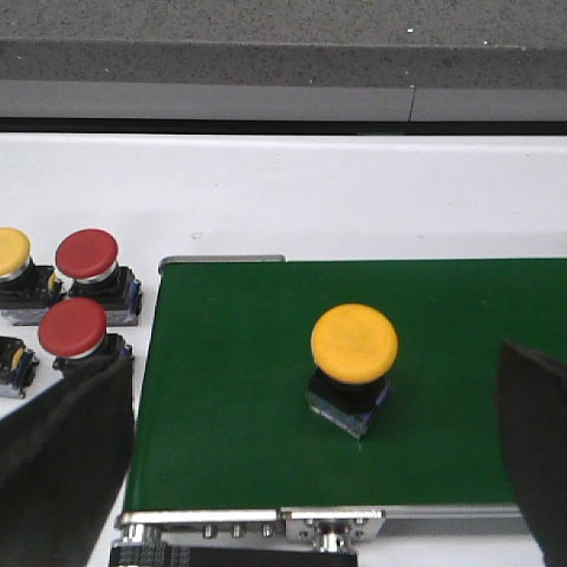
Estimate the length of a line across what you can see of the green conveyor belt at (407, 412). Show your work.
Actual size ~ 14.2 cm
Opposite edges: (405, 261), (409, 503)
Apparent size = sqrt((409 - 405)**2 + (503 - 261)**2) = 242 px
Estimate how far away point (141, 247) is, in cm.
45.5
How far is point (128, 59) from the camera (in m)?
0.47
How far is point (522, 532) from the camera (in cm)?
33.9
